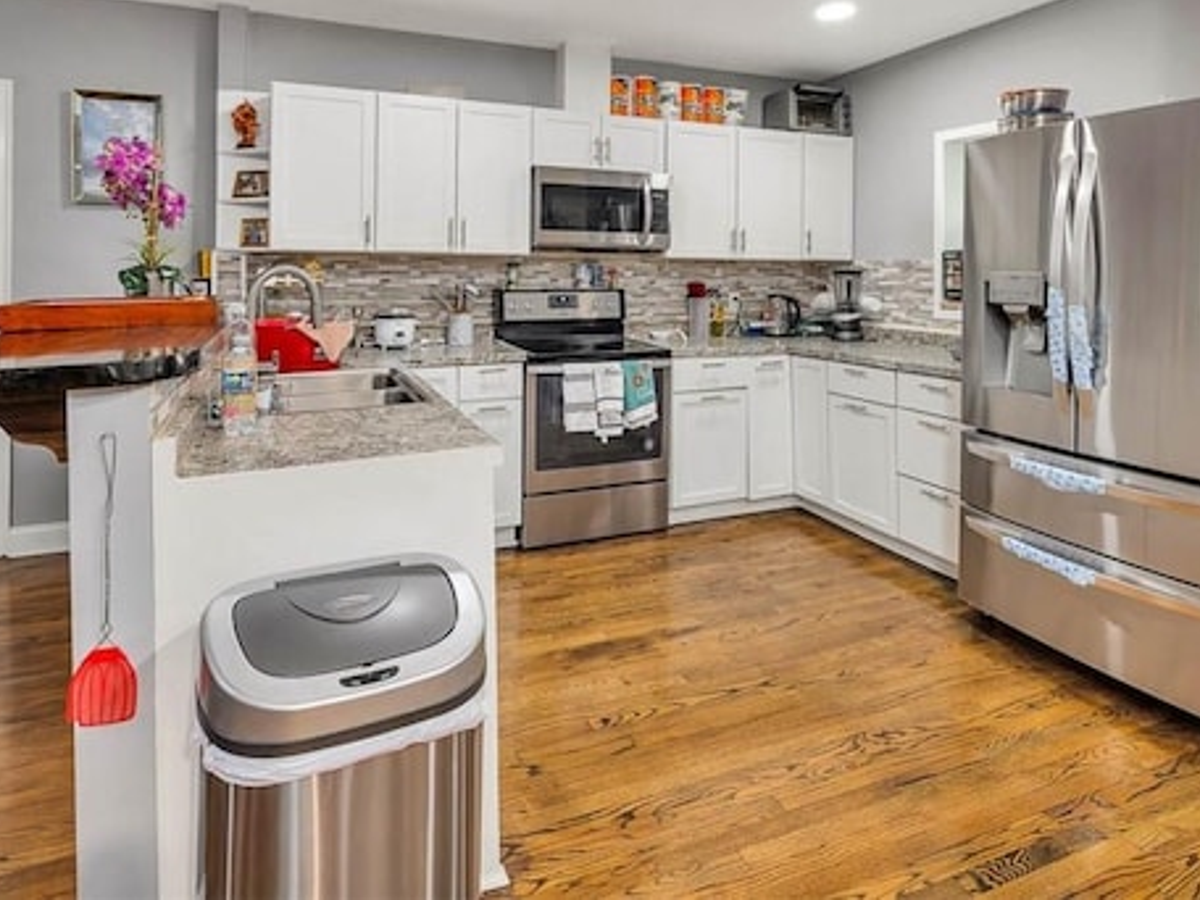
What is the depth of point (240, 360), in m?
1.652
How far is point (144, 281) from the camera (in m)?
2.307
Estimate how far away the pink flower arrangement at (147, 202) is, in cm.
213.1
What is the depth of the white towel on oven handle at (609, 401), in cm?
379.5
